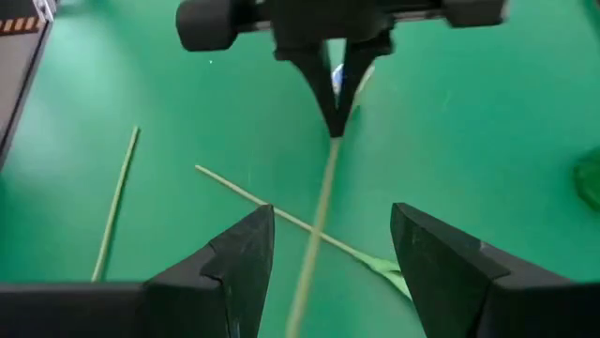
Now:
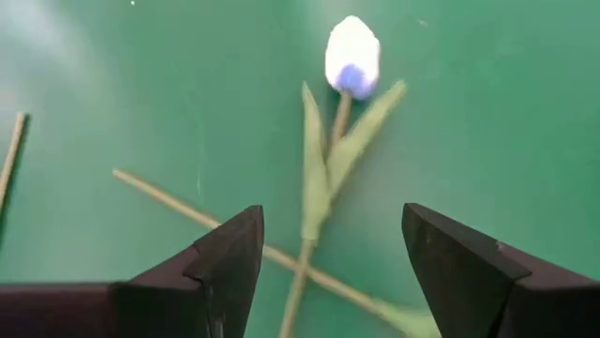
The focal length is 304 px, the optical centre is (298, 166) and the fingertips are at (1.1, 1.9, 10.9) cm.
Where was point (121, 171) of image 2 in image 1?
[200, 165]
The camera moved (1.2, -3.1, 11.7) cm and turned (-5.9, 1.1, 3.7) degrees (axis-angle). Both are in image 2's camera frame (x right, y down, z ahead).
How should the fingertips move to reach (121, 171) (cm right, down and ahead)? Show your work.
Same point in image 1: (200, 165)
Lens distortion: small
With the camera's turn undone = (200, 165) rotated by (5.9, -1.1, -3.7) degrees = (192, 140)
Parallax in x = 192 - 121 = 71 px
Pixels from centre = 192 - 298 = -106 px
Depth = (focal length · move right - pixels from centre · move ahead) / parallax = (304 · 1.2 - (-106) · 11.7) / 71 = (364.8 - (-1240.2)) / 71 = 1605 / 71 = 22.6 cm
Right of the camera ≈ -13.4 cm
Down from the camera ≈ 0.4 cm
Offset = (right, down, depth) - fingertips = (-13.4, 0.4, 22.6) - (1.1, 1.9, 10.9) = (-14.5, -1.5, 11.7) cm
Is that point where the fingertips would close? no
